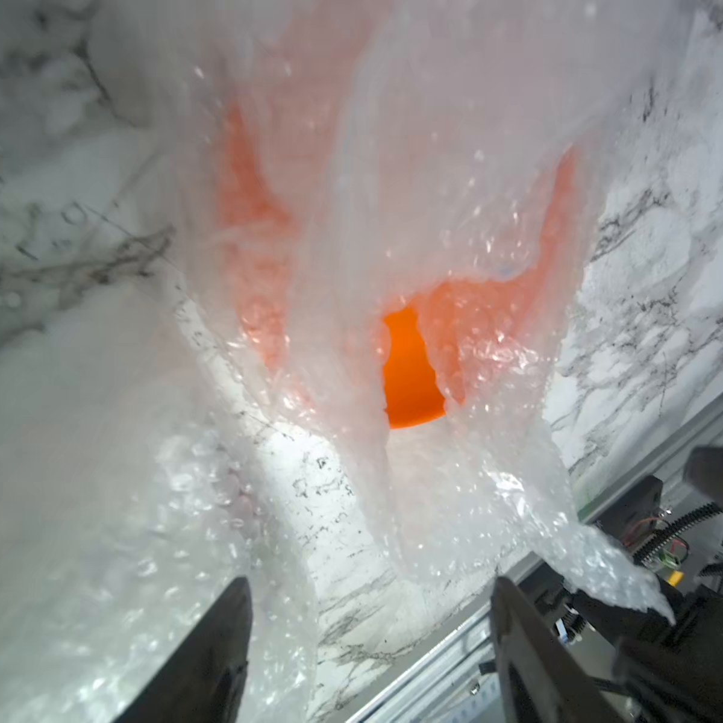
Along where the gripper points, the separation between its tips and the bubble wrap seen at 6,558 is 3.2 cm.
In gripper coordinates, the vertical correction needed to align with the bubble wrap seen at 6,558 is 2.6 cm down.
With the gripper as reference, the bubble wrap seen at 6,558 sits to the left.
